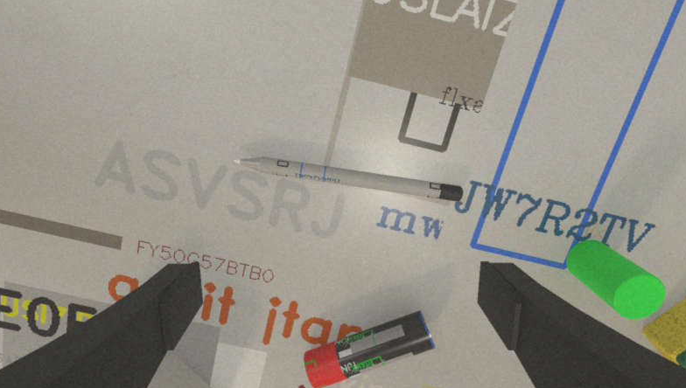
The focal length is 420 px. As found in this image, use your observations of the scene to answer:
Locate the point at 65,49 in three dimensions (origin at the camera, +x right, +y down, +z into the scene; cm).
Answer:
(-13.3, -6.9, 19.7)

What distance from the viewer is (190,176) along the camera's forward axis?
21.5 centimetres

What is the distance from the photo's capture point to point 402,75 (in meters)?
0.203

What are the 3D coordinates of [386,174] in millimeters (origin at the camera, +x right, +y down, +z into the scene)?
(22, -10, 216)

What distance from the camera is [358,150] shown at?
21.3 centimetres

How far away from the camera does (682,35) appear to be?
0.200m

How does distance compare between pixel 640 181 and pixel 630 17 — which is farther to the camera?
pixel 640 181

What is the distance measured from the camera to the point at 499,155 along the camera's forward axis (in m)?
0.214

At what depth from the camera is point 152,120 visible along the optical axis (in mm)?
207

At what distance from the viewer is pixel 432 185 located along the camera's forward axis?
21.1 centimetres

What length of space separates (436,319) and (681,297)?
0.136m

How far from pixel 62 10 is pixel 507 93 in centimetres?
21.5

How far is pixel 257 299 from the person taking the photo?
23.5cm

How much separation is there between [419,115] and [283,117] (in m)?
0.067

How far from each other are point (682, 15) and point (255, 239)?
23.2 cm
